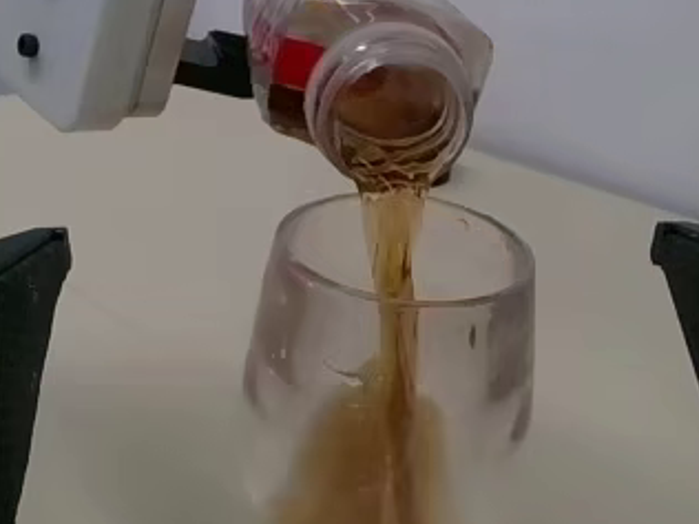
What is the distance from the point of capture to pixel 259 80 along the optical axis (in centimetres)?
20.9

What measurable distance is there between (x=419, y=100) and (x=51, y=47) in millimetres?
81

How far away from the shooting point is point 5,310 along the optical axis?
0.259 ft

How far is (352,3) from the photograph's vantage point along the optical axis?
0.637ft

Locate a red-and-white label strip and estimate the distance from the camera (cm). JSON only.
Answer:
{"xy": [297, 63], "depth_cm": 19.8}

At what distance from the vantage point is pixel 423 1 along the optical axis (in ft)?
0.66

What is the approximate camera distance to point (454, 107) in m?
0.19

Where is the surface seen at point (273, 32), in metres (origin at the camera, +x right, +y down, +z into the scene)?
(-0.018, -0.055, 0.202)

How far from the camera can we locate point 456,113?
0.19m

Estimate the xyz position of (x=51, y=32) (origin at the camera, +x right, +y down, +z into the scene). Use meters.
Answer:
(-0.064, -0.049, 0.176)

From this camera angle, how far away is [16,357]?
0.268 ft

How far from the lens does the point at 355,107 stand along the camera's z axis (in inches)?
7.58
